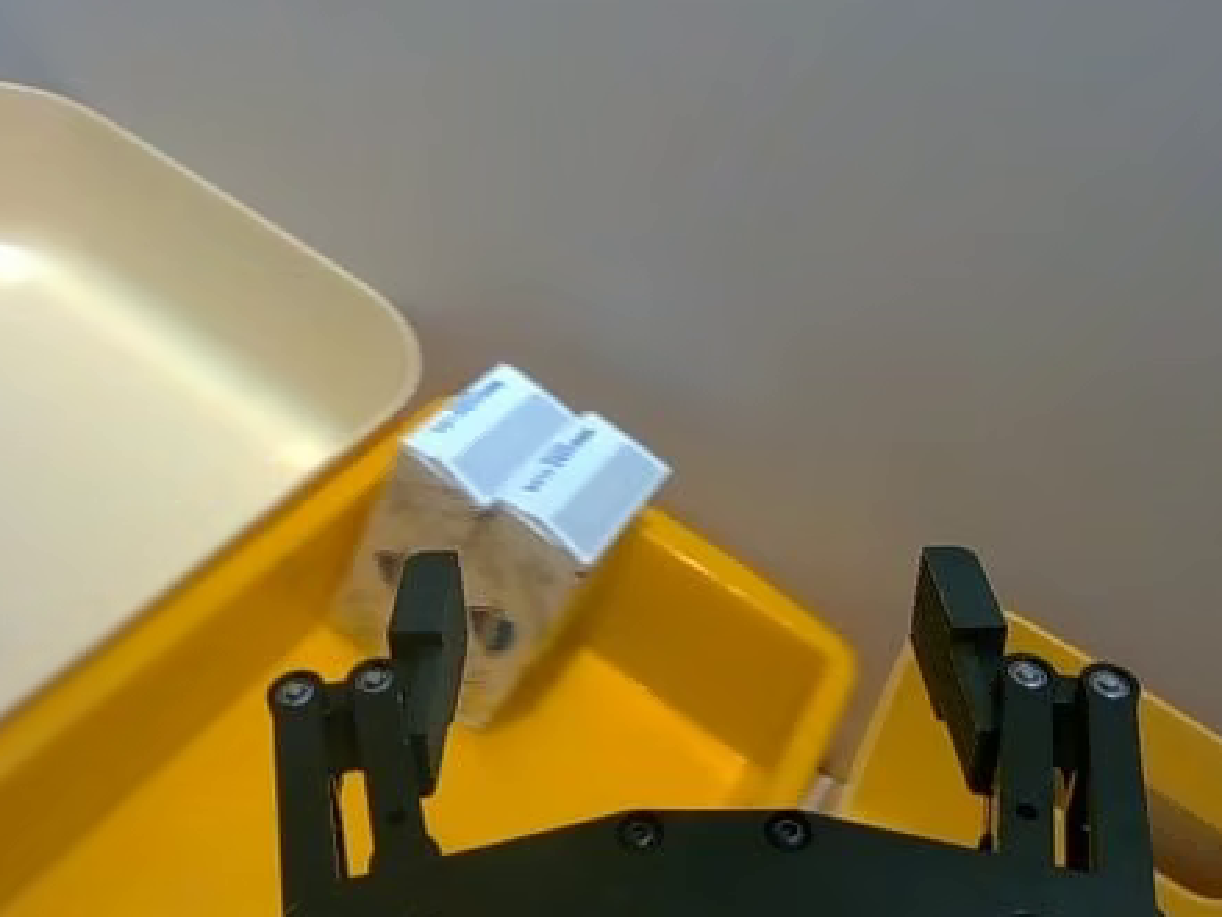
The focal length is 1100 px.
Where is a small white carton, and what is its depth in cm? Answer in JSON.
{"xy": [567, 507], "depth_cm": 33.8}
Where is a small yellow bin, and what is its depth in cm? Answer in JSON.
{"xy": [73, 879], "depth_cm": 30.4}
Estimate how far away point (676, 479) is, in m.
0.401
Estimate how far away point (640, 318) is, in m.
0.380
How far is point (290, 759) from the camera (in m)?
0.140
